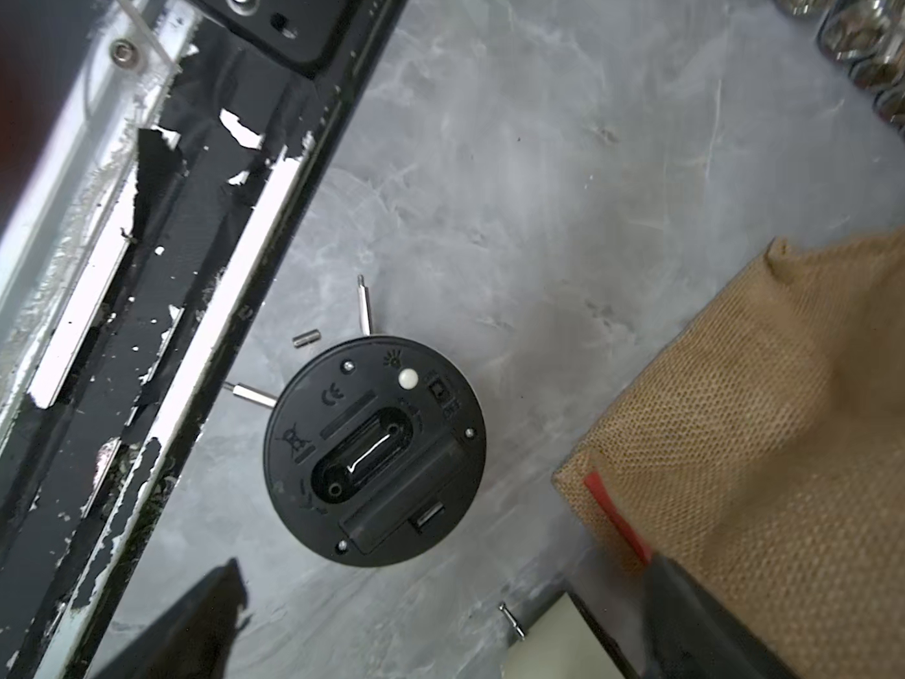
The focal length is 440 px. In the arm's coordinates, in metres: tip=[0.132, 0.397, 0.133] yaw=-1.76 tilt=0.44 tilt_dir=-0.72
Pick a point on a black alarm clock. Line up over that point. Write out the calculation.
Black alarm clock: at (376, 451)
Going straight down, the gripper lands at: (387, 460)
Gap right in the image ≈ -0.005 m
Gap up in the image ≈ 0.004 m
Image right, in the arm's axes = (cos(yaw), sin(yaw)) = (cos(-1.76), sin(-1.76)) = (-0.188, -0.982)
Image up, in the arm's axes = (-sin(yaw), cos(yaw)) = (0.982, -0.188)
Move = gap right × image right + gap up × image up = -0.005 × (-0.188, -0.982) + 0.004 × (0.982, -0.188) = (0.005, 0.004) m
New position = tip + move = (0.132, 0.397) + (0.005, 0.004) = (0.137, 0.401) m
Length of the move = √(0.005² + 0.004²) = 0.006 m
Lined up already (within 0.02 m)? 0.006 < 0.02, so yes
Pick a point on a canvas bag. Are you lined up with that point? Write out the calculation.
Canvas bag: at (822, 427)
Going straight down, the gripper lands at: (387, 460)
Gap right in the image ≈ 0.166 m
Gap up in the image ≈ 0.014 m
Image right, in the arm's axes = (cos(yaw), sin(yaw)) = (cos(-1.76), sin(-1.76)) = (-0.188, -0.982)
Image up, in the arm's axes = (-sin(yaw), cos(yaw)) = (0.982, -0.188)
Move = gap right × image right + gap up × image up = 0.166 × (-0.188, -0.982) + 0.014 × (0.982, -0.188) = (-0.017, -0.166) m
New position = tip + move = (0.132, 0.397) + (-0.017, -0.166) = (0.115, 0.231) m
Length of the move = √((-0.017)² + (-0.166)²) = 0.167 m
Lined up (within 0.02 m)? 0.167 ≥ 0.02, so no
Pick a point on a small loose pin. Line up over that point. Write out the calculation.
Small loose pin: at (308, 337)
Going straight down, the gripper lands at: (387, 460)
Gap right in the image ≈ -0.032 m
Gap up in the image ≈ 0.043 m
Image right, in the arm's axes = (cos(yaw), sin(yaw)) = (cos(-1.76), sin(-1.76)) = (-0.188, -0.982)
Image up, in the arm's axes = (-sin(yaw), cos(yaw)) = (0.982, -0.188)
Move = gap right × image right + gap up × image up = -0.032 × (-0.188, -0.982) + 0.043 × (0.982, -0.188) = (0.048, 0.023) m
New position = tip + move = (0.132, 0.397) + (0.048, 0.023) = (0.180, 0.420) m
Length of the move = √(0.048² + 0.023²) = 0.053 m
Lined up already (within 0.02 m)? 0.053 ≥ 0.02, so no
